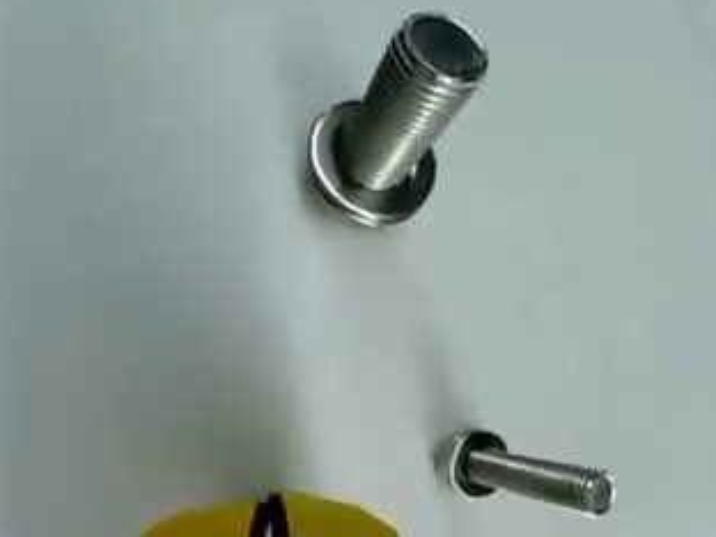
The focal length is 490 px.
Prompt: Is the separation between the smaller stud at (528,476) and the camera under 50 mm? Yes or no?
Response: No

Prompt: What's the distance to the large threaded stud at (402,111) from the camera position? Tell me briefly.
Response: Roughly 96 mm from the viewpoint.

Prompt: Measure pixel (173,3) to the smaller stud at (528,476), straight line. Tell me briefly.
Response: I get 184 mm.

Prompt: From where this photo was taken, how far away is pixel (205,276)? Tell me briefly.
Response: Maybe 128 mm.

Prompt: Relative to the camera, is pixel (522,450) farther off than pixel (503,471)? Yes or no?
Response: Yes

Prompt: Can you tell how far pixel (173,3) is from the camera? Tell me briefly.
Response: Roughly 147 mm from the viewpoint.

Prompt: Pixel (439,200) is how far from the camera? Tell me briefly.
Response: The camera is 153 mm from pixel (439,200).

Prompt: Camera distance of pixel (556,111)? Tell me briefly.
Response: Pixel (556,111) sits about 181 mm away.

